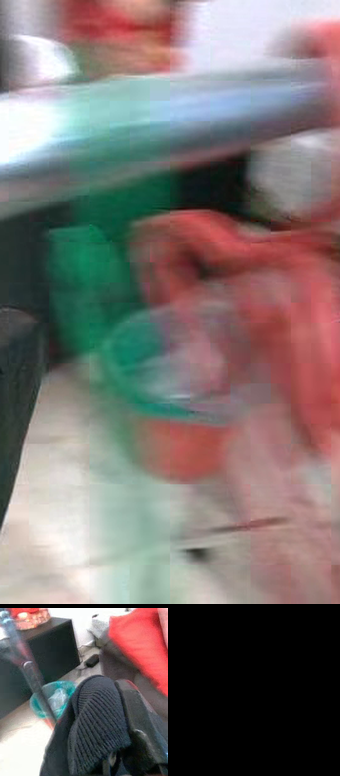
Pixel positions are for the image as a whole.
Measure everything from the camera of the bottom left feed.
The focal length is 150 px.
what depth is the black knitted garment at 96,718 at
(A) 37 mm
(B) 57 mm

B

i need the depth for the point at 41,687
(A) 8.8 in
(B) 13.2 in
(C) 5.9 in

B

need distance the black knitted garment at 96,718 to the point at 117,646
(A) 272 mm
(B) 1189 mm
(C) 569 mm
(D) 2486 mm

C

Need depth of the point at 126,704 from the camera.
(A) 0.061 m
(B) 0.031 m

A

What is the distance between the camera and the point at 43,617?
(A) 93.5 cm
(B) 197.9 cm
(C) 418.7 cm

A

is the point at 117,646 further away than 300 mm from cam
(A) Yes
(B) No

A

